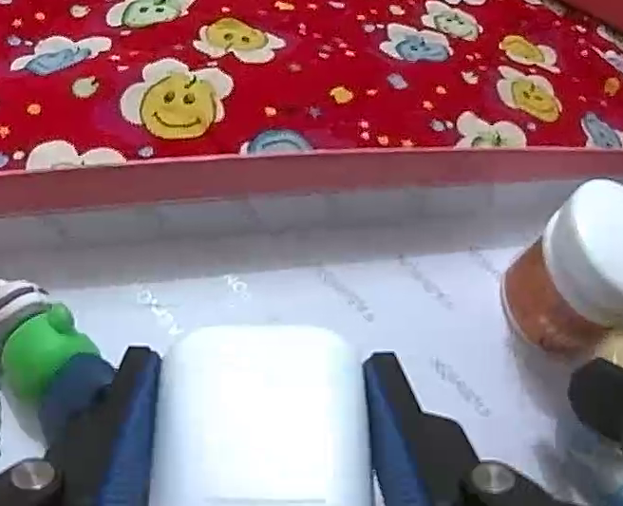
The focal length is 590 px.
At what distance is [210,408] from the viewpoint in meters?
0.11

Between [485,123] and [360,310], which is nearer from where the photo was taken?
[360,310]

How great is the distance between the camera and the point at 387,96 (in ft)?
0.73

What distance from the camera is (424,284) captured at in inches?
7.01

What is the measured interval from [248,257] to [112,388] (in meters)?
0.07

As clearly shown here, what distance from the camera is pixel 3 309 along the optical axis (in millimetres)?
123

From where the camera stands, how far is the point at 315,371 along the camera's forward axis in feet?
0.37

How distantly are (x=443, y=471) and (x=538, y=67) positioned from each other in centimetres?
24.5

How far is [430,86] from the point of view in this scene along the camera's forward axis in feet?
0.76

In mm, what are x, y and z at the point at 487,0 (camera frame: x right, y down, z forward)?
(109, -150, 318)

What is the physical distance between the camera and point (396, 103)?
0.22m

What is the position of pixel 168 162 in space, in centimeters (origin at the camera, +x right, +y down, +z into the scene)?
(-3.5, -2.2, 14.0)

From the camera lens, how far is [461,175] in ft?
0.57

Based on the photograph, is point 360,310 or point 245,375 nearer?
point 245,375

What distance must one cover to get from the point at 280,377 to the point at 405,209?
8.4 centimetres

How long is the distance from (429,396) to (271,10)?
0.598 ft

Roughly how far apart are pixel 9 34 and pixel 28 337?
151mm

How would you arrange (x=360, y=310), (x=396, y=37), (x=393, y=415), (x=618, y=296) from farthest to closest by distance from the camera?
(x=396, y=37)
(x=360, y=310)
(x=618, y=296)
(x=393, y=415)

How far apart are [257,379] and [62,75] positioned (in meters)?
0.14

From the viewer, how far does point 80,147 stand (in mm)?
175

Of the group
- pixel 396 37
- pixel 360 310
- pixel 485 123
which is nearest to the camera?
pixel 360 310

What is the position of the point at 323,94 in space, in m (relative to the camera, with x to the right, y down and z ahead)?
(0.005, -0.059, 0.212)

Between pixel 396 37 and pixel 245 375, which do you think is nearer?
pixel 245 375
